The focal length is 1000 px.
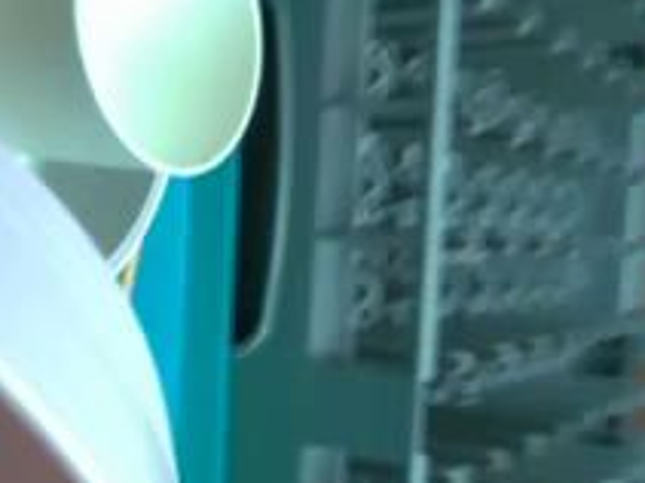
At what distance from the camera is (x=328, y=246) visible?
40.5cm

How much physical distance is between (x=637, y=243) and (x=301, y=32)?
0.47 meters

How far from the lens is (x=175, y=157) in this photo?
0.851 ft

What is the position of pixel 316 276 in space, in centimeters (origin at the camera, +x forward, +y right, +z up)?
(40.8, -0.4, -1.5)

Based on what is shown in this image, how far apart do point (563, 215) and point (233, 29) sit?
1.529 feet

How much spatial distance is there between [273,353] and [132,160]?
0.18m

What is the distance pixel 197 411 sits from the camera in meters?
0.41

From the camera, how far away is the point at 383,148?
397 millimetres

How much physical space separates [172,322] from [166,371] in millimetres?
20

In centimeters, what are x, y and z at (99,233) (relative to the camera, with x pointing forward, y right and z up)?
(32.1, -7.4, 0.2)

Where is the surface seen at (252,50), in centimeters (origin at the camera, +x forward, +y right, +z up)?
(28.7, -2.1, 5.4)

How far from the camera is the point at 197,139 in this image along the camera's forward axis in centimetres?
26.7

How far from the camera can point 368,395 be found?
0.40 metres

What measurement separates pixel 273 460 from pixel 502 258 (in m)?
0.28

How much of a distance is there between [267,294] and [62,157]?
0.16 meters

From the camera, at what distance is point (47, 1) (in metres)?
0.23

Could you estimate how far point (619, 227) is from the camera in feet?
2.56

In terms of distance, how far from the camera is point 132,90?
0.831ft
